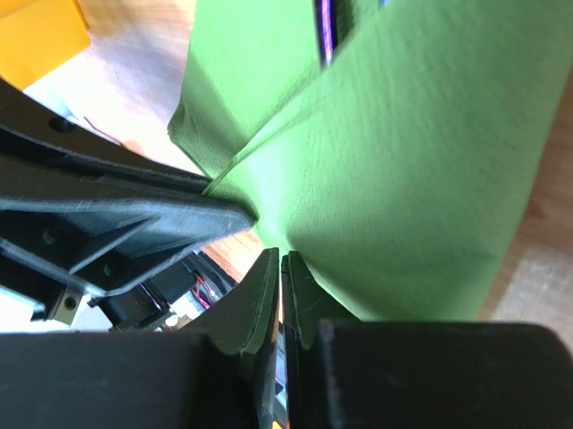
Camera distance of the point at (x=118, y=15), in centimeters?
17 cm

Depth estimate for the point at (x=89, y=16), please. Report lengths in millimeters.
209 mm

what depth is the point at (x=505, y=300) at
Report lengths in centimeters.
9 cm

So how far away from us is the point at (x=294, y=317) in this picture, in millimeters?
85 mm

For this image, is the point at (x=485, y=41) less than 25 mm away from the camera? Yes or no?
No

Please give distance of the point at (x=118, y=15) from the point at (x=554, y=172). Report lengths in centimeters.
18 cm

